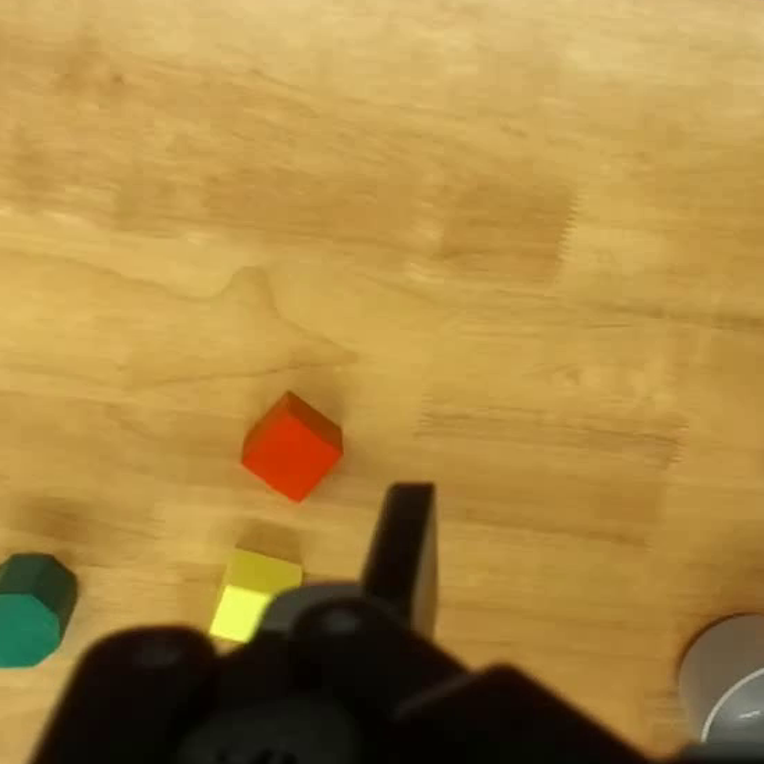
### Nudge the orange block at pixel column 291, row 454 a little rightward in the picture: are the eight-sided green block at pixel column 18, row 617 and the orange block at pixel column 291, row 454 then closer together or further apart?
Further apart

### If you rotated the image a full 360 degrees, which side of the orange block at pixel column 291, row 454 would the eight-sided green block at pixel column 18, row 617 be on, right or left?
Left

